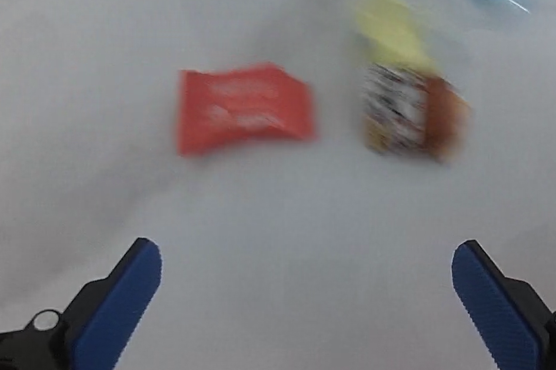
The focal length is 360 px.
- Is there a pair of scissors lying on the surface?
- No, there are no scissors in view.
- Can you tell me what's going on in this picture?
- A gripper with blue-padded fingers is open over a pale surface where a few colorful wrapped items lie, slightly blurred.
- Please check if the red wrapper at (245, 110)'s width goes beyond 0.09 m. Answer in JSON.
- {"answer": false}
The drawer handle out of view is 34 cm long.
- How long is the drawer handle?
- 34 cm
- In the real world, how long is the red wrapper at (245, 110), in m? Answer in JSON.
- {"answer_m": 0.083}
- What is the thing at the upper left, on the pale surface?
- A red wrapped packet
